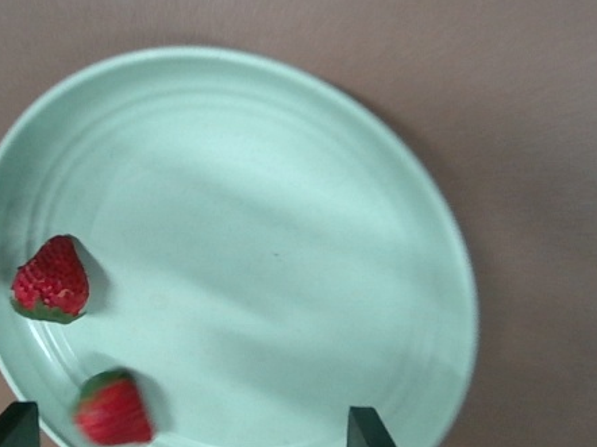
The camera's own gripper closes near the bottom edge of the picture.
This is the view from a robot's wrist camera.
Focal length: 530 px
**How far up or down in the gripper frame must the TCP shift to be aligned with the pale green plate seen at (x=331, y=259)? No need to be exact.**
5cm up relative to the gripper axis.

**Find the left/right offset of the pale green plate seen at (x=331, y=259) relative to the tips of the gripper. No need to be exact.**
5cm to the right or so.

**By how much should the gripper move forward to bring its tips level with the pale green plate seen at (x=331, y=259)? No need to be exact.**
4cm ahead.

